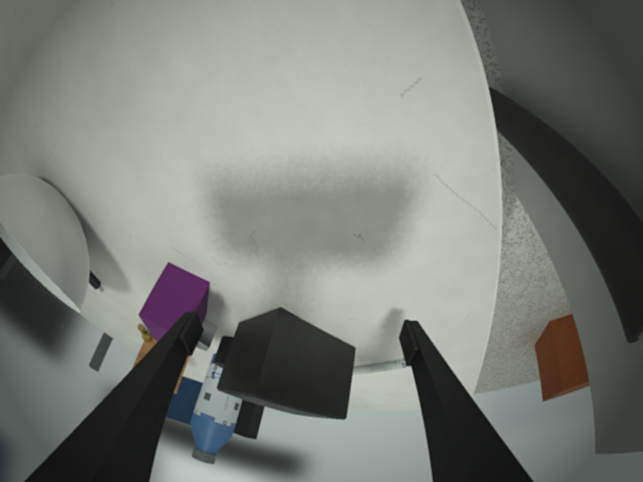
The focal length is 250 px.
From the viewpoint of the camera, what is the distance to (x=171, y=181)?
0.284ft

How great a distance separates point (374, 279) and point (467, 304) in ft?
0.18

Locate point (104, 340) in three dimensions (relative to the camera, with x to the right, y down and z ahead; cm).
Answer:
(-216.9, 99.7, 172.5)

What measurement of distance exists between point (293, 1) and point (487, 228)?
9.2 centimetres

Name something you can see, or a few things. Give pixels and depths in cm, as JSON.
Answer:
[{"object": "bowl", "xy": [51, 236], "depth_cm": 8.4}, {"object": "block", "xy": [288, 366], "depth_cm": 12.7}, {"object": "bolt", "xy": [145, 333], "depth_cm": 27.9}, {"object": "plug", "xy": [95, 282], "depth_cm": 19.6}, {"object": "bottle", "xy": [212, 417], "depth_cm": 22.4}, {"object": "pen", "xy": [379, 367], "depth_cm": 18.9}]

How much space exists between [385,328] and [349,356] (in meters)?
0.04

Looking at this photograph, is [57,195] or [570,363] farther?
[570,363]

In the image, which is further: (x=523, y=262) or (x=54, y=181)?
(x=523, y=262)

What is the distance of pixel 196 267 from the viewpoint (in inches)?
5.11

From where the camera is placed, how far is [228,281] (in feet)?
0.44

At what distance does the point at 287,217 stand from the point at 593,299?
591 mm

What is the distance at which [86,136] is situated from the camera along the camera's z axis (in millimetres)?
72

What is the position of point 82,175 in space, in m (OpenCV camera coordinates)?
(-0.131, -0.036, 0.091)

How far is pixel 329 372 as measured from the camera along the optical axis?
0.474ft

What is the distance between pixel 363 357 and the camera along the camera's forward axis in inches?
7.48

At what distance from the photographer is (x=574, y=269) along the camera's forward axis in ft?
1.16

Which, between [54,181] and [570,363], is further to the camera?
[570,363]

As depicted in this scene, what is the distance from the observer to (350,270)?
10.7 centimetres
